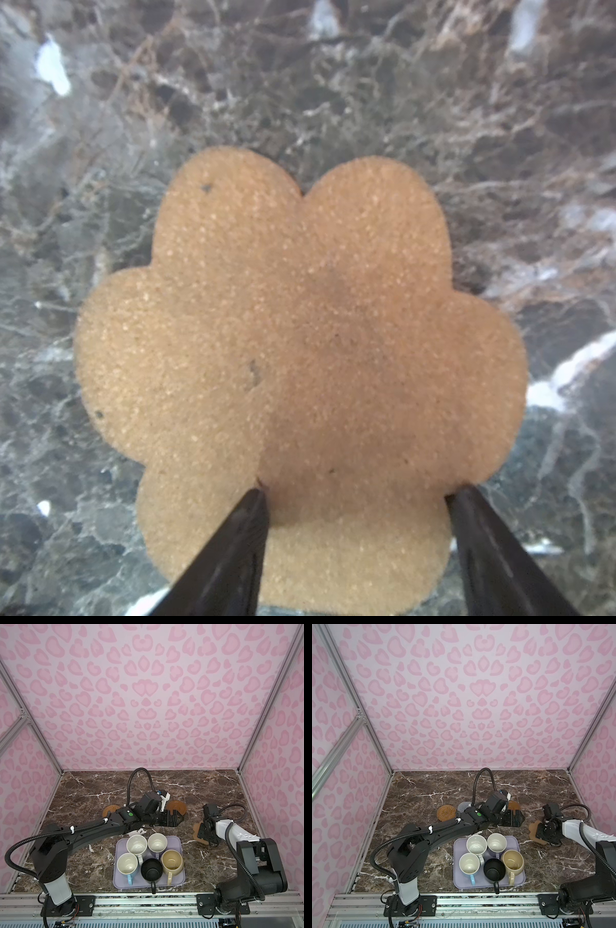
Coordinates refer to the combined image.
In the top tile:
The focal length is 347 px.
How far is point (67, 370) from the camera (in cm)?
10.0
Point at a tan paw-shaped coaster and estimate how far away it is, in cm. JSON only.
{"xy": [295, 347], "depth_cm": 8.8}
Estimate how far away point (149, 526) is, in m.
0.101
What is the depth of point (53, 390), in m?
0.101
